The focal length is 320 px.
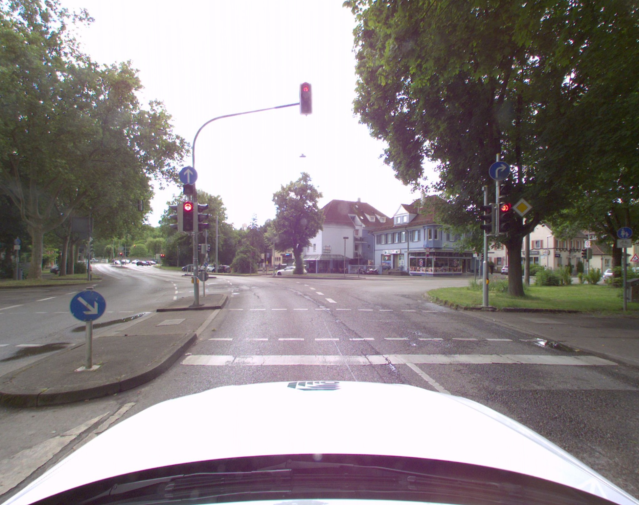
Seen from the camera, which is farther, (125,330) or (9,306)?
(9,306)

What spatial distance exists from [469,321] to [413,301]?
4.94 m

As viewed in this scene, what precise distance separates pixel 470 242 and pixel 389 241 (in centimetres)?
3801

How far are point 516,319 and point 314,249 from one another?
51.4 m

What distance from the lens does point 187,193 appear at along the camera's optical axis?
968cm

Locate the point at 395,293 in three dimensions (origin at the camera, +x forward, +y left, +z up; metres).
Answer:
(16.51, -3.86, -2.11)

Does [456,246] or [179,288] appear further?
[179,288]

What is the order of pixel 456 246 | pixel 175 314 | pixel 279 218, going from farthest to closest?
pixel 279 218, pixel 456 246, pixel 175 314

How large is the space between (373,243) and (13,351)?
193 feet

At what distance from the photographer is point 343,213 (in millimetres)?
61513

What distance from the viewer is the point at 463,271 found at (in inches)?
1807

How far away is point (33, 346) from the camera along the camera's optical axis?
234 inches

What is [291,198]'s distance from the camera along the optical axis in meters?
33.6

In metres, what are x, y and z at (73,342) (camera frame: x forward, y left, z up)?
(6.20, 4.95, -1.78)

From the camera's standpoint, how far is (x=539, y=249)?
2082 inches

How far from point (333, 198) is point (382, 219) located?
1078cm

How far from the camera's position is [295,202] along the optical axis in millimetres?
34117

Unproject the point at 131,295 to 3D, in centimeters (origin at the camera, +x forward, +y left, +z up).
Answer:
(1558, 944, -211)

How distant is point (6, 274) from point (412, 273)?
150 ft

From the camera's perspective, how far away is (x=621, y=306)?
11932 millimetres

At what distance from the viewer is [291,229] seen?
3673 cm

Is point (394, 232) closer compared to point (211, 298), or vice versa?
point (211, 298)

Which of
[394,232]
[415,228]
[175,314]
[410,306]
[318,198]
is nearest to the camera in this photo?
[175,314]
